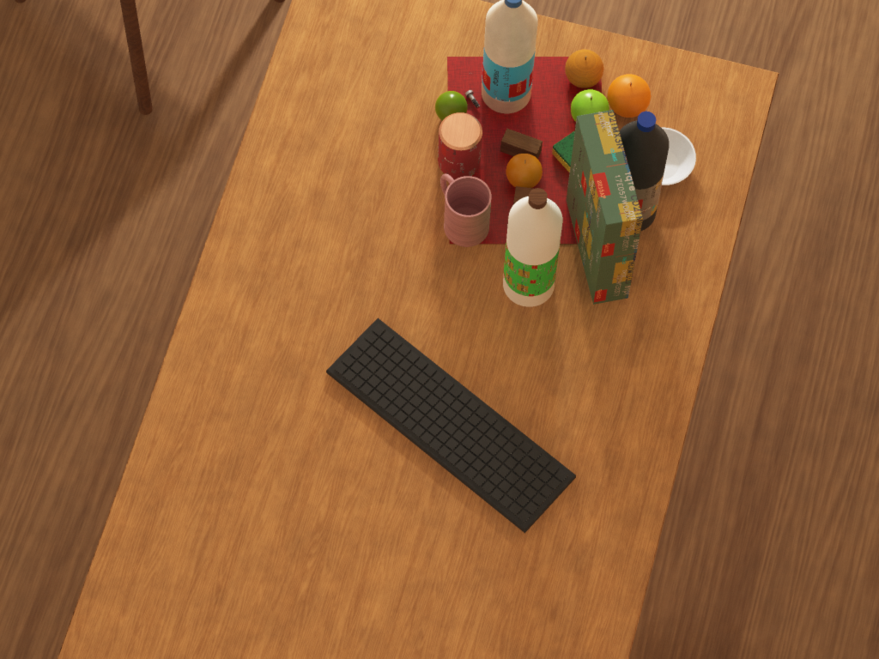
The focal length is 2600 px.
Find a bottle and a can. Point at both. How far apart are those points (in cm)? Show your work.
Bottle: pixel (532, 249), depth ~ 421.8 cm
Can: pixel (459, 145), depth ~ 441.3 cm
Gap in the image plane ~ 21.6 cm
Depth gap = 441.3 - 421.8 = 19.5 cm
Straight-line distance = sqrt(gap in the image plane**2 + depth gap**2) = sqrt(21.6**2 + 19.5**2) = 29.1 cm
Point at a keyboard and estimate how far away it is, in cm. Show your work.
Pixel: (451, 425)
Edges: (352, 344), (550, 504)
Span in pixels = sqrt((550 - 352)**2 + (504 - 344)**2) = 255 px
Physical span ~ 43.2 cm
Depth = focal length * physical span / span in pixels = 2600 * 43.2 / 255 = 440.5 cm
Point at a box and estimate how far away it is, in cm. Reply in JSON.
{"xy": [603, 207], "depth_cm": 416.3}
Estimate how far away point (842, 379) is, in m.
5.053
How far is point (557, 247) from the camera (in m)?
4.262
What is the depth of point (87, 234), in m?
5.162
